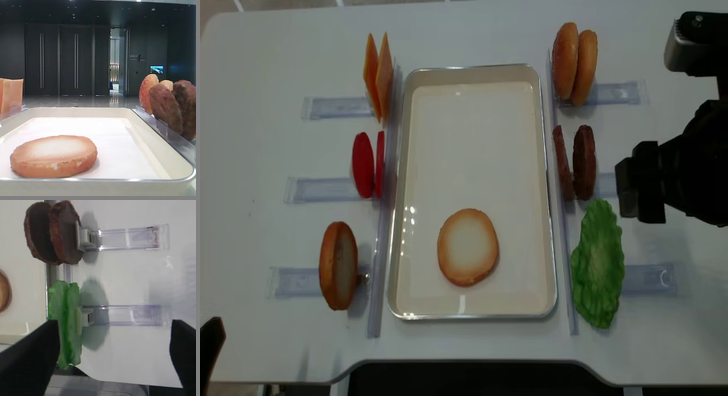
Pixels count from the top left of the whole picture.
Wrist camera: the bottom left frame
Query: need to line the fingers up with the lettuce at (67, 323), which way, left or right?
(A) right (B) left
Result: (B) left
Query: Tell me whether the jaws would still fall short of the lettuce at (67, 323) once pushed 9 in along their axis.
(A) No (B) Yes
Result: (A) No
